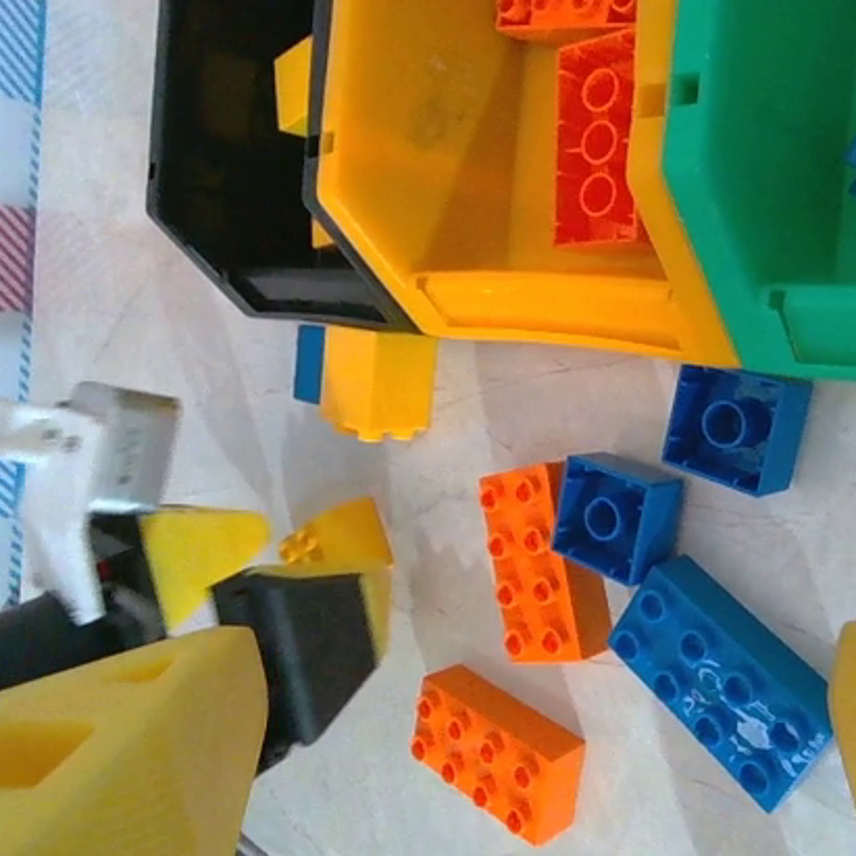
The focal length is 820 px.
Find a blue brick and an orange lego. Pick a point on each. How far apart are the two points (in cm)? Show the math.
Blue brick: pixel (734, 684), depth ≈ 22.1 cm
Orange lego: pixel (496, 750), depth ≈ 27.4 cm
Gap across the image ≈ 8.0 cm
Depth gap = 27.4 − 22.1 = 5.3 cm
Total distance = √(gap across the image² + depth gap²) = √(8.0² + 5.3²) = 9.6 cm
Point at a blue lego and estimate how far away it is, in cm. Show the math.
Position in the image: (617, 523)
Opposite edges: (560, 510), (677, 529)
Span in pixels = √((677 − 560)² + (529 − 510)²) = 119 px
Actual span ≈ 3.7 cm
Depth = focal length × actual span / span in pixels = 820 × 3.7 / 119 = 25.5 cm
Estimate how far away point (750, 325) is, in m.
0.191
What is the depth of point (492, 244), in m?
0.292
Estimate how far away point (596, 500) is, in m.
0.250
